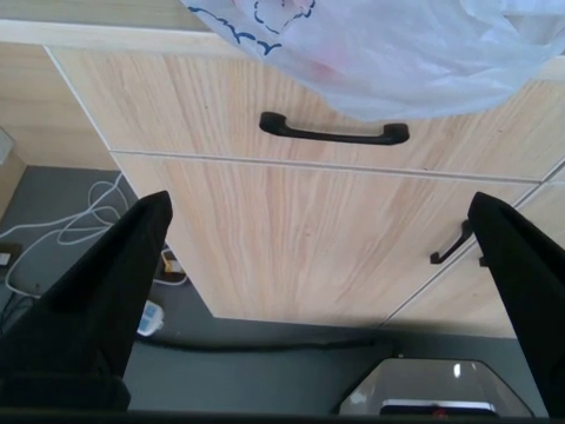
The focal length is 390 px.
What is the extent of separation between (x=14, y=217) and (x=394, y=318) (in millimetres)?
1089

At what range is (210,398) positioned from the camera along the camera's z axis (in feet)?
3.176

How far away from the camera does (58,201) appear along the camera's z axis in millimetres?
1181

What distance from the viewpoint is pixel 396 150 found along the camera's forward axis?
372mm

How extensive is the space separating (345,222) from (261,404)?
0.663m

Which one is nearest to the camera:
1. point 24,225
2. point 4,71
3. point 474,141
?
point 474,141

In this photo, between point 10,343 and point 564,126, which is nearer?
point 10,343

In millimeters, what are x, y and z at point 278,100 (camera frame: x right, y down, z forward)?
(-4, -92, 330)

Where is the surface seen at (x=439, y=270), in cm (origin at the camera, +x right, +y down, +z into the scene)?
(25.4, 9.5, 62.9)

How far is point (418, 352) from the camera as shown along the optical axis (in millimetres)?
1028

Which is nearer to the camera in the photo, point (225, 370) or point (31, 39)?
point (31, 39)

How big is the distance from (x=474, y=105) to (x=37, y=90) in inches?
40.64

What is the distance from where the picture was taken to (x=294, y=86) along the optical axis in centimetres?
31.5

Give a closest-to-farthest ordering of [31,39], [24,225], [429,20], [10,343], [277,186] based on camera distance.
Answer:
1. [10,343]
2. [429,20]
3. [31,39]
4. [277,186]
5. [24,225]

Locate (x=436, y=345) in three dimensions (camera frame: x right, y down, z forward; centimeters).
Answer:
(40.7, 35.6, 103.0)

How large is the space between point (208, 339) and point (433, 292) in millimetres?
594

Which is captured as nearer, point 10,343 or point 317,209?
point 10,343

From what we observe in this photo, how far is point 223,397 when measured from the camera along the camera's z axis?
38.17 inches

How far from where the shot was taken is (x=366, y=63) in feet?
0.719

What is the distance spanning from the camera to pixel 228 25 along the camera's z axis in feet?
0.832

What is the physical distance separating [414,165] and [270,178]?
0.496 feet

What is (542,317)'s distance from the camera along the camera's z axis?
0.093 meters
